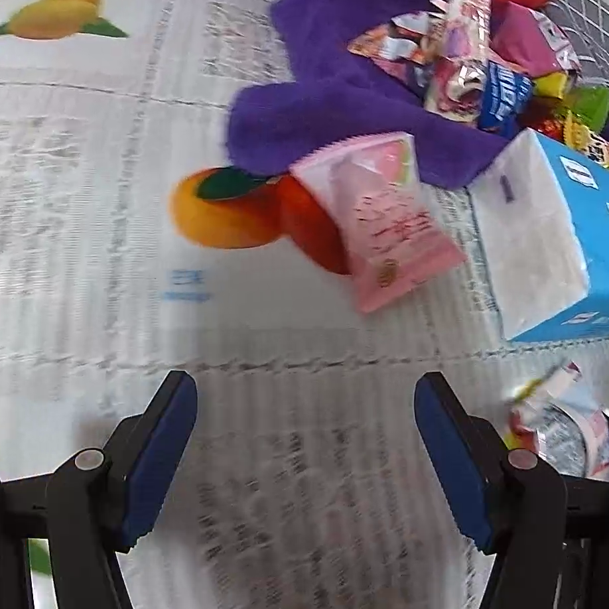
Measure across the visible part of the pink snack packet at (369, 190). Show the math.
Physical size ≈ 6.5 cm
Edge pixels: (344, 140), (416, 285)
Size in the image = √((416 − 344)² + (285 − 140)²) = 162 px
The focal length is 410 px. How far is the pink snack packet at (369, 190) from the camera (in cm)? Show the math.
Distance from the camera = focal length × physical size ÷ size in the image = 410 × 6.5 ÷ 162 = 16.5 cm
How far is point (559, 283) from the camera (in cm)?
14.6
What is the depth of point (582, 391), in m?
0.149
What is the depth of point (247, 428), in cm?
12.2
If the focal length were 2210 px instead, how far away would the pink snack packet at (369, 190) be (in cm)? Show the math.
Distance from the camera = focal length × physical size ÷ size in the image = 2210 × 6.5 ÷ 162 = 88.7 cm
